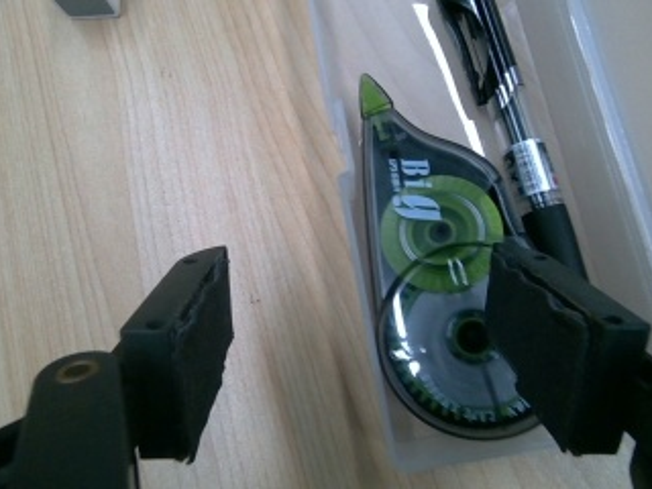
> Range to the correction tape dispenser seen at 435,276 (cm)?
11.6 cm, roughly.
> Range to the black pen seen at 522,153 (cm)?
12.7 cm, roughly.
> Range to pixel 375,463 (cm)?
12.0 cm, roughly.
